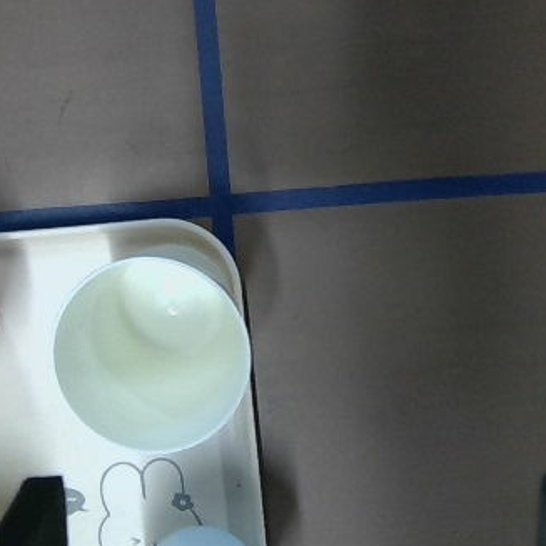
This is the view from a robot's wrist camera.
**Is the pale green cup sitting left or right of the fingertips?**
left

